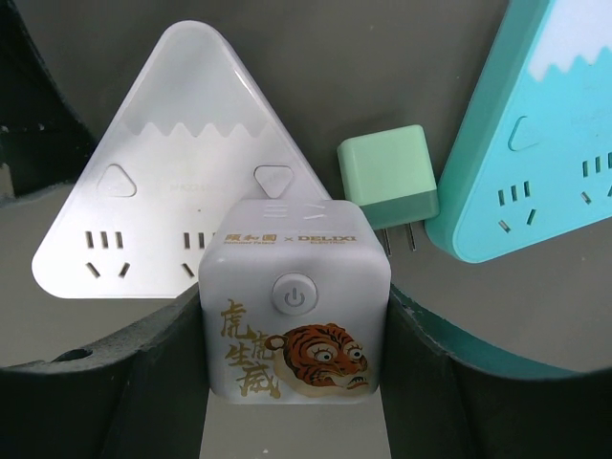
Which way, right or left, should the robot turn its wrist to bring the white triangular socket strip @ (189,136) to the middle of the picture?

left

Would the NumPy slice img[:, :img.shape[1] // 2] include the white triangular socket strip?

yes

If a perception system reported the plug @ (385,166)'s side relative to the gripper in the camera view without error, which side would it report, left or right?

right

